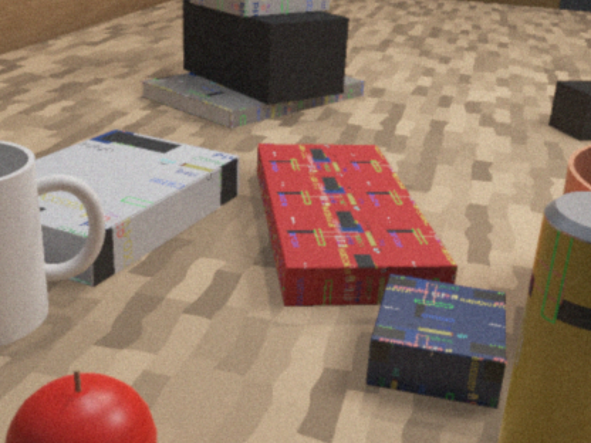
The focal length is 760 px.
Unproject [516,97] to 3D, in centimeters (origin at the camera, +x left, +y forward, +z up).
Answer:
(-29.9, 101.6, 16.8)

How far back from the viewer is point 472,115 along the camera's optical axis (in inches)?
36.23

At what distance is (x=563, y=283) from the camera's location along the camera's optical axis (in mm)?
301

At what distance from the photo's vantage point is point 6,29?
3.628ft

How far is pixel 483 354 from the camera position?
1.292 feet

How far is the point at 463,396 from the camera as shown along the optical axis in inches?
15.81

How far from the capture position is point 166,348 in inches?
17.23

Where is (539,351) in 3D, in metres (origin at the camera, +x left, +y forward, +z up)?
(-0.103, 0.319, -0.055)

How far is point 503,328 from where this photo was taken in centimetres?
41.8

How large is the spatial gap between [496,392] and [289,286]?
0.146 metres

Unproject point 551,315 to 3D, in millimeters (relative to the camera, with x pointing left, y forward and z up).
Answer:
(-105, 309, -39)

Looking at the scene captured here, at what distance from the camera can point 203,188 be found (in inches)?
23.45

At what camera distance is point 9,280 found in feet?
1.385
